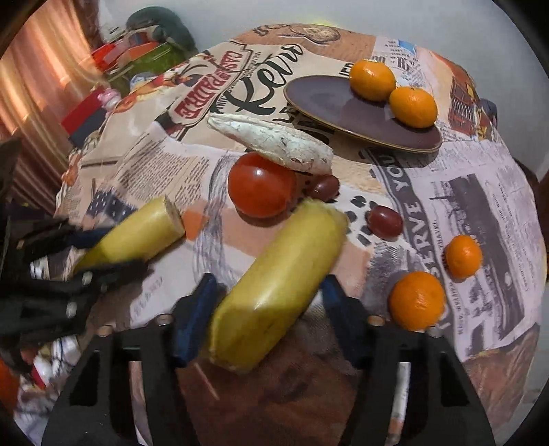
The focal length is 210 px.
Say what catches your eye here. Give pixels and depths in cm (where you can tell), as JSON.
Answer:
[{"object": "newspaper-print cloth", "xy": [480, 206]}, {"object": "red tomato", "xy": [261, 185], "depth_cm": 12.9}, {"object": "dark plate", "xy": [343, 113], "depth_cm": 20.7}, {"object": "whitish root", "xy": [275, 141], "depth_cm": 11.3}]

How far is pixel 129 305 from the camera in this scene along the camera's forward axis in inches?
4.95

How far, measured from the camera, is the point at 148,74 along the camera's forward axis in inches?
19.20

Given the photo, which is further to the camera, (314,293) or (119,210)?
(119,210)

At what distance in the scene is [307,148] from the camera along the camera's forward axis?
12.2cm

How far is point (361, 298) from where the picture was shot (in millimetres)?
116

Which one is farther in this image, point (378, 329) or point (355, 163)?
point (355, 163)

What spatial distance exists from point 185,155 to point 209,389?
21.5 centimetres

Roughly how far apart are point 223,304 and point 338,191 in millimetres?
117

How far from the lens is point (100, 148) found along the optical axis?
261 millimetres

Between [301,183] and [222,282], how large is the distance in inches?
3.33

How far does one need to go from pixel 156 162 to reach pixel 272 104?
15.4 cm

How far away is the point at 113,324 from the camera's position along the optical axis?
11.8cm

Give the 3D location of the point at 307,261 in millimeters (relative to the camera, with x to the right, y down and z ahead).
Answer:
(20, 18, 106)

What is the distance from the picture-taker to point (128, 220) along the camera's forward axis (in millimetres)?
133

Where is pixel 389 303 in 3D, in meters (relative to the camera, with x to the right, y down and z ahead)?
(0.076, 0.048, 0.113)

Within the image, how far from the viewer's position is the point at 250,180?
129mm

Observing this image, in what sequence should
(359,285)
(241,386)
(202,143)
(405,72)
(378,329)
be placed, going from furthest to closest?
(405,72) > (202,143) > (359,285) > (241,386) > (378,329)
